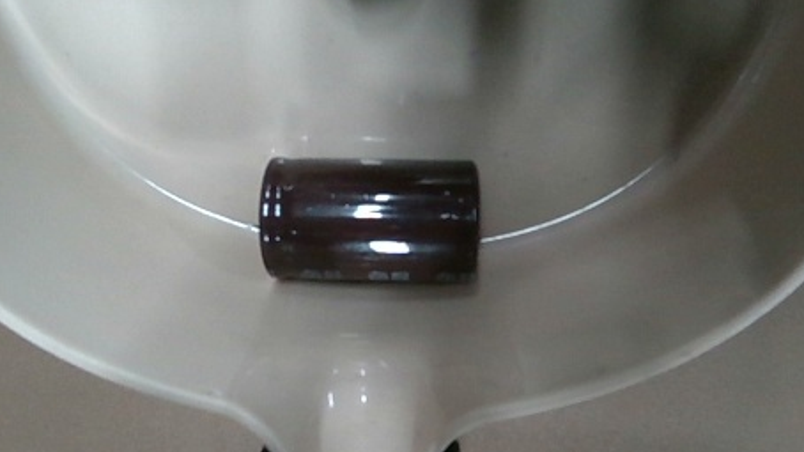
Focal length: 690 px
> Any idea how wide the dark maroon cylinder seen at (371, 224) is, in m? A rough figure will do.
0.03 m.
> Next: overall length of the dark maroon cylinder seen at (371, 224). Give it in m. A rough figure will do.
0.05 m.
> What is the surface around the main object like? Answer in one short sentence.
It is a smooth, glossy, off-white surface with a curved rim.
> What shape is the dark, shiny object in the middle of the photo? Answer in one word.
Cylinder
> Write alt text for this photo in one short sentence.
A glossy dark maroon capacitor-like part with a thin wire at each end rests in a pale, curved container.
